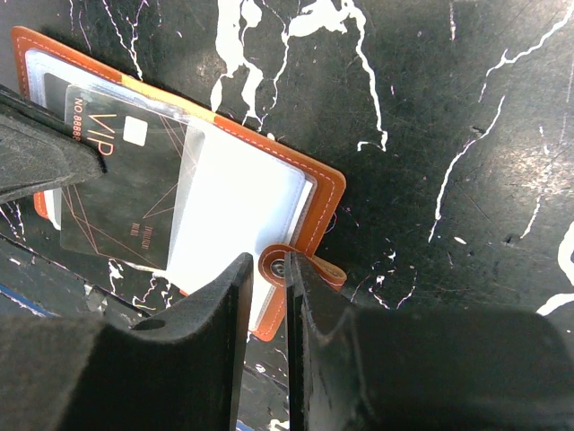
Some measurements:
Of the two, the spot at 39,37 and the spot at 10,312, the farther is the spot at 10,312.
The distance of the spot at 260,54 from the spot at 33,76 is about 10.5 cm.
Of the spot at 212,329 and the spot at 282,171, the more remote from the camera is the spot at 282,171.
